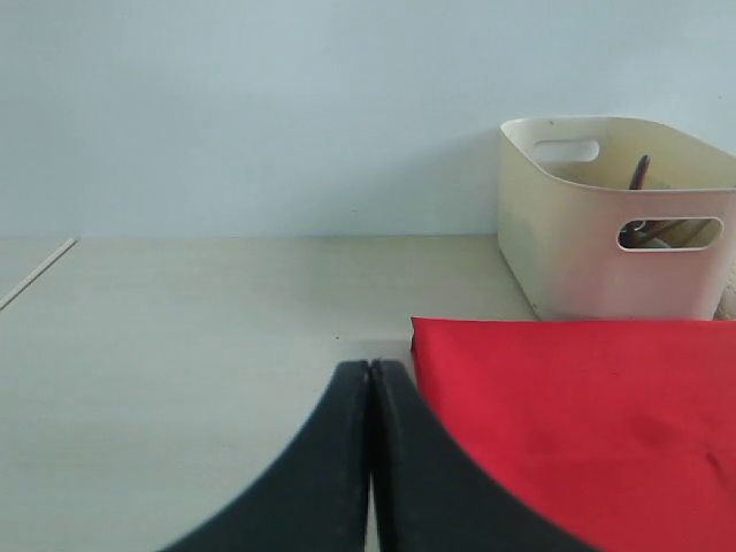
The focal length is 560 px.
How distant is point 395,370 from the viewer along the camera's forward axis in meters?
0.110

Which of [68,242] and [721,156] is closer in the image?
[721,156]

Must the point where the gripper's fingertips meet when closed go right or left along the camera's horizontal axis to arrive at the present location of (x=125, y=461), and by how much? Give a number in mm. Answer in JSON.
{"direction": "left", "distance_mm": 160}

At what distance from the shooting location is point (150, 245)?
2.206 feet

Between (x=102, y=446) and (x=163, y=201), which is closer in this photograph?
(x=102, y=446)

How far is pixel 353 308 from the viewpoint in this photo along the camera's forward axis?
539 millimetres

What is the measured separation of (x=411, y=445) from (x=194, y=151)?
606mm

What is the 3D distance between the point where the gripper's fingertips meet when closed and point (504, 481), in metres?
0.260

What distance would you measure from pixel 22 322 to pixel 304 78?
1.181 ft

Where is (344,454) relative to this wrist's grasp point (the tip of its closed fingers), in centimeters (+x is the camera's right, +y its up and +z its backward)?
(-0.5, 0.3, 4.0)

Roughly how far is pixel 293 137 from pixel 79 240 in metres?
0.294

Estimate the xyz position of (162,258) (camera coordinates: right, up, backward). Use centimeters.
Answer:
(-23.0, -0.8, -64.4)

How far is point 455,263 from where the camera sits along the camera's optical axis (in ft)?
2.020

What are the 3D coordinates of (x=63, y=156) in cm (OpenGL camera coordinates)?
(-33.9, 10.5, -64.2)

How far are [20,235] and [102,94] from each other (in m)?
0.218

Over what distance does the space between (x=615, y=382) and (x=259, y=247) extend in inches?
16.08

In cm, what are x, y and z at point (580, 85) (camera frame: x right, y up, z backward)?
(22.6, 17.4, -60.2)

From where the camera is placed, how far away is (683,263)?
1.463 ft

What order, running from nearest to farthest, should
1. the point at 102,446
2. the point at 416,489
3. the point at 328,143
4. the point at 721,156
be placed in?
the point at 416,489, the point at 102,446, the point at 721,156, the point at 328,143

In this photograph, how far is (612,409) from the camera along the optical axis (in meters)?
0.390

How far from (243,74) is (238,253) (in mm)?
197

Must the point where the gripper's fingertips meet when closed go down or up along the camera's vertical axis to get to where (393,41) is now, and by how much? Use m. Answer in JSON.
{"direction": "up", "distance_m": 0.245}

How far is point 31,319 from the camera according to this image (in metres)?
0.534

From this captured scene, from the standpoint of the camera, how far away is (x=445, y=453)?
81 millimetres

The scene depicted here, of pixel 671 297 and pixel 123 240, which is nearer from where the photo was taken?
pixel 671 297

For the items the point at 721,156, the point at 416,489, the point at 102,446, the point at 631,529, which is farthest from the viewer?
the point at 721,156

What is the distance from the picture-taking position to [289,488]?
7.1 centimetres
